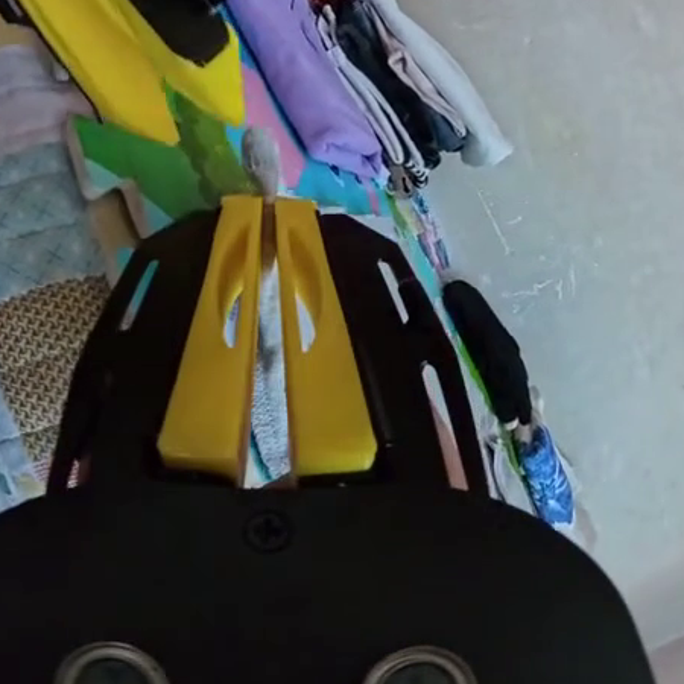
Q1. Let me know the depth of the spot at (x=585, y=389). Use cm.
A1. approx. 126.2 centimeters

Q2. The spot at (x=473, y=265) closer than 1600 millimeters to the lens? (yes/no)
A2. yes

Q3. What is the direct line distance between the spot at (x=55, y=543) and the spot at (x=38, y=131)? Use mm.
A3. approx. 249 millimeters

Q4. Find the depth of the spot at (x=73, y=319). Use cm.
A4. approx. 20.1 centimeters

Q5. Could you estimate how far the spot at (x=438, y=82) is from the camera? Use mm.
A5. approx. 735 millimeters

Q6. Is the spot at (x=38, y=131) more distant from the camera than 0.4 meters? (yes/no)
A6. no

